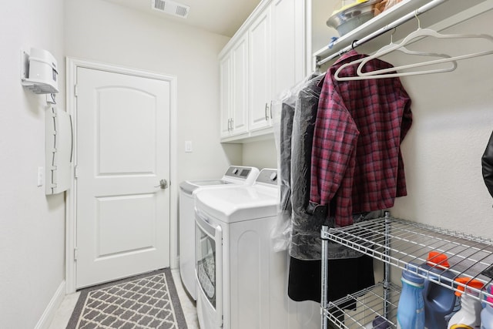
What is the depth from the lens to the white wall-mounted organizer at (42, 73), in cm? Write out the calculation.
Edges: (39, 48), (39, 94)
True size across the line of sight ≈ 27.6 cm
Size in the image = 94 − 48 = 46 px
Focal length ≈ 220 px
Distance from the camera = focal length × true size / size in the image = 220 × 27.6 / 46 = 132.0 cm
